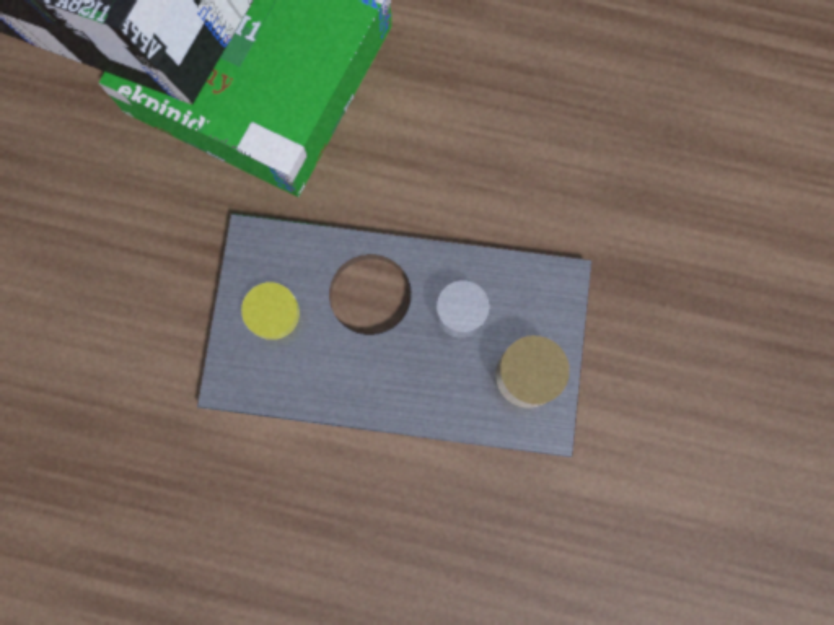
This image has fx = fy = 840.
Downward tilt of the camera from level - 80°
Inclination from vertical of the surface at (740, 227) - 90°
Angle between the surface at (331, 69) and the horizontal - 0°
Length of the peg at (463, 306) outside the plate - 15 mm
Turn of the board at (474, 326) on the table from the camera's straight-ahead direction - 83°
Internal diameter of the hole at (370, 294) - 31 mm
